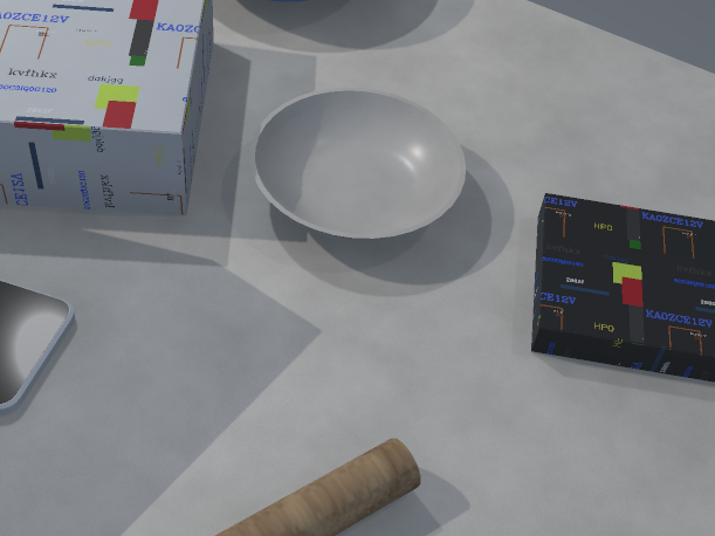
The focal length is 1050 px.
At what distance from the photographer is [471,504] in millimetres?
481

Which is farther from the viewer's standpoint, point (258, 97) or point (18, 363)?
point (258, 97)

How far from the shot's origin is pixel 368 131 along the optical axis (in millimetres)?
625

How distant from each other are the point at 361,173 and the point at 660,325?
19.0cm

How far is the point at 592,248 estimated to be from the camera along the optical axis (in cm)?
56.2

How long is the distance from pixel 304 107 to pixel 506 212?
13.2cm

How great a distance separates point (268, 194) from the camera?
56.0cm

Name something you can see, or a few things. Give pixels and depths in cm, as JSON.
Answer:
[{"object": "bowl", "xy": [357, 164], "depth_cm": 61.4}]

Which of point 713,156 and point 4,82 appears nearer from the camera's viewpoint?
point 4,82

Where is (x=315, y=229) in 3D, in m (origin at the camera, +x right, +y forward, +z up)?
(-0.022, 0.547, 0.020)

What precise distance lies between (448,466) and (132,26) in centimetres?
29.9

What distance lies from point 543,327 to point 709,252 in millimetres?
113

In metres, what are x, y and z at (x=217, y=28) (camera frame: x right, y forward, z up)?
(-0.092, 0.693, 0.158)

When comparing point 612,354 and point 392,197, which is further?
point 392,197

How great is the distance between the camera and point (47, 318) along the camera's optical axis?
0.52 metres

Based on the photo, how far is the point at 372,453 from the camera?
1.533 feet

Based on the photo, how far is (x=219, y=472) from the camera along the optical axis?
0.48 metres

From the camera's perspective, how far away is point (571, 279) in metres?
0.55
